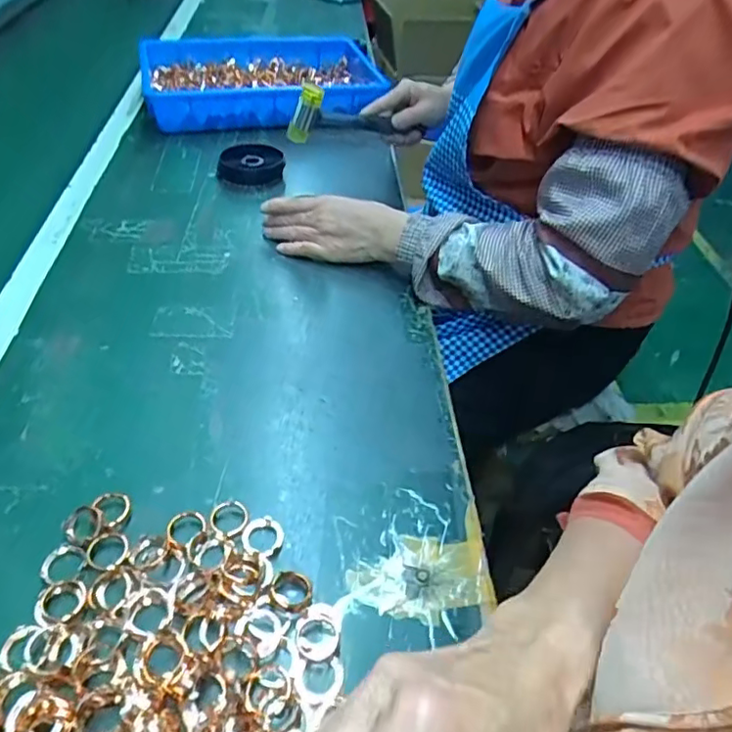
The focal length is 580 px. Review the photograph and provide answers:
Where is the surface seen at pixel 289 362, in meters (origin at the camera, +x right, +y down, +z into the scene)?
(-0.071, -0.003, 0.535)

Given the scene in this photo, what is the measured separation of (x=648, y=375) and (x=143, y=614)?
59.36 inches

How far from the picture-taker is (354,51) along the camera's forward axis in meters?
1.028

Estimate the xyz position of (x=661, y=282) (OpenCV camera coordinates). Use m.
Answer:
(0.343, -0.097, 0.673)

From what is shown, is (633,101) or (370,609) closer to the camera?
(370,609)

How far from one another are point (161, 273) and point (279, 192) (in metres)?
0.213

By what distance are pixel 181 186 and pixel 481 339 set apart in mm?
437

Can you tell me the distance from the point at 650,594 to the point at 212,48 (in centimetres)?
109.2

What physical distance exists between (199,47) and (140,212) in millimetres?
506

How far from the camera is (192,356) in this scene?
53.0 centimetres

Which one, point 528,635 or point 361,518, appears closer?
point 528,635

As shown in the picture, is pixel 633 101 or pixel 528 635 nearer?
pixel 528 635

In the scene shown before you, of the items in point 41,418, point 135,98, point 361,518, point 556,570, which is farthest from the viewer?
point 135,98

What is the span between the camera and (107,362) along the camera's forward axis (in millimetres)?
517

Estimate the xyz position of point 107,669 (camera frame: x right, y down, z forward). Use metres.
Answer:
(-0.153, 0.180, 0.342)

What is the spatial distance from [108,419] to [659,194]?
488 mm

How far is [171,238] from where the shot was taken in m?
0.658

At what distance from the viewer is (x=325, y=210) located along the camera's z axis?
64.5cm

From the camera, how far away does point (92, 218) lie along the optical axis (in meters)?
0.670

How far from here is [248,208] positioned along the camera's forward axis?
2.363ft

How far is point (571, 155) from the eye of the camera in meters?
0.506

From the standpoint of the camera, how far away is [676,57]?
441mm

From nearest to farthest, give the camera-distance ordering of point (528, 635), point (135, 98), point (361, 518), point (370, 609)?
point (528, 635)
point (370, 609)
point (361, 518)
point (135, 98)
